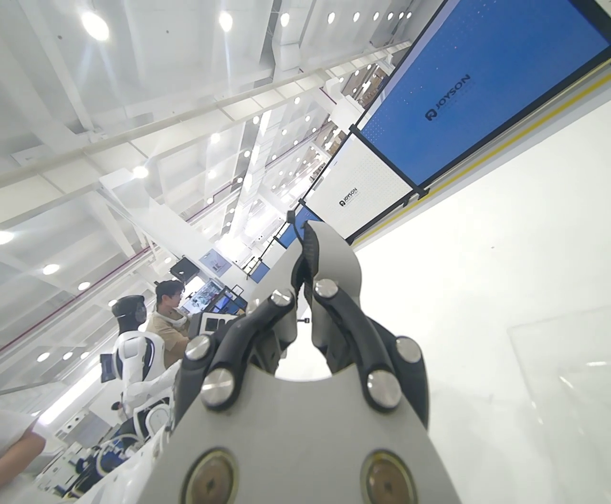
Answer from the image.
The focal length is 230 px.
depth of the spot at pixel 324,88
[A] 2485 cm
[B] 648 cm
[C] 331 cm
[D] 1269 cm
[B]

Checking: how far is the spot at pixel 106,62 from my camera right now?
[A] 654 cm
[B] 321 cm
[B]

Of the spot at pixel 199,123 and the spot at pixel 420,125, which has the smaller depth?
[A] the spot at pixel 420,125
[B] the spot at pixel 199,123
[A]

